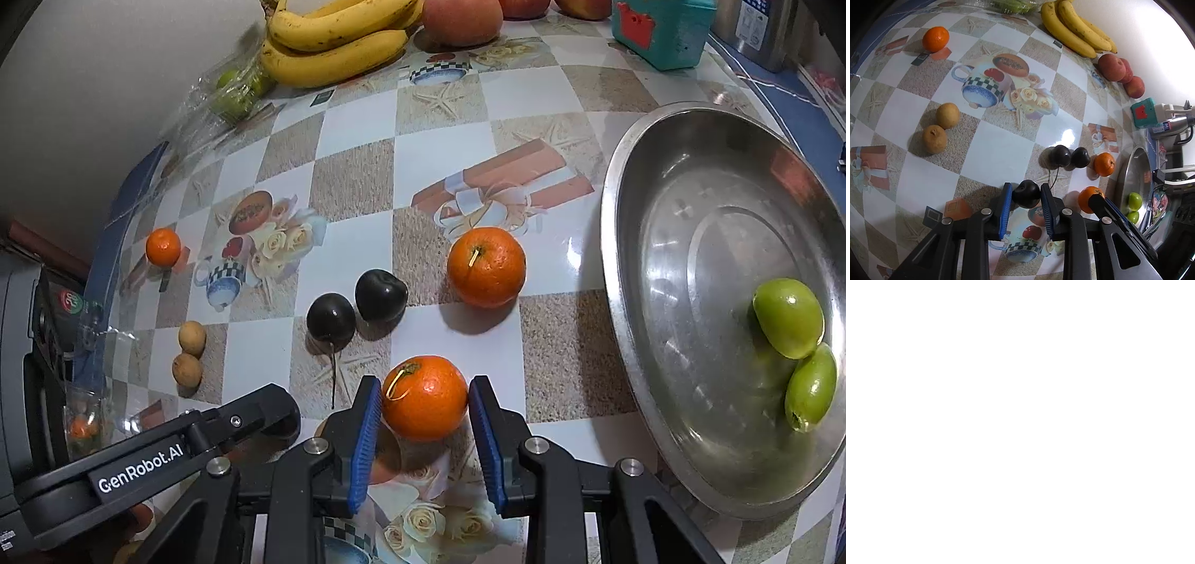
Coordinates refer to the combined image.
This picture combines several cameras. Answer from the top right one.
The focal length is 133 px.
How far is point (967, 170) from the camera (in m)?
0.123
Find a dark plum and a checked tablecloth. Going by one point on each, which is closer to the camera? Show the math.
Dark plum: at (1026, 194), depth ≈ 11.8 cm
Checked tablecloth: at (1000, 138), depth ≈ 14.0 cm
Compare the depths: 11.8 < 14.0
Closer: dark plum
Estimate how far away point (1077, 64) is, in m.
0.203
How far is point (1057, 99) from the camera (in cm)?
17.3
